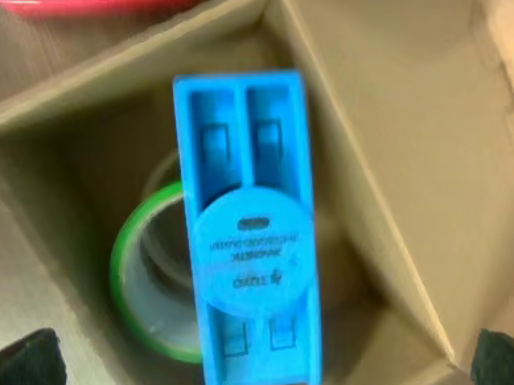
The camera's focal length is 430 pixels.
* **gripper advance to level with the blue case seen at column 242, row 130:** 9.5cm
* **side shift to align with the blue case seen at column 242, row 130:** Left: 1.2cm
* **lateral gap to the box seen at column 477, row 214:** Right: 10.4cm
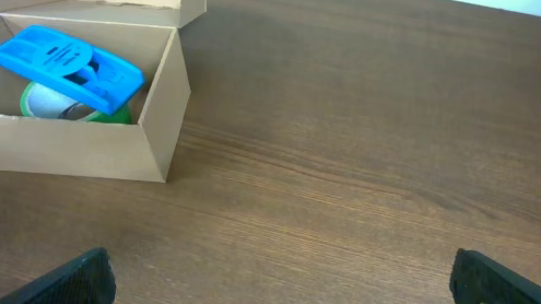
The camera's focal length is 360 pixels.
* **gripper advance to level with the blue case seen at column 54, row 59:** 26.2cm
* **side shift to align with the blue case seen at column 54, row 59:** Left: 22.3cm
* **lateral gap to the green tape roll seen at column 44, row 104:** Left: 24.7cm
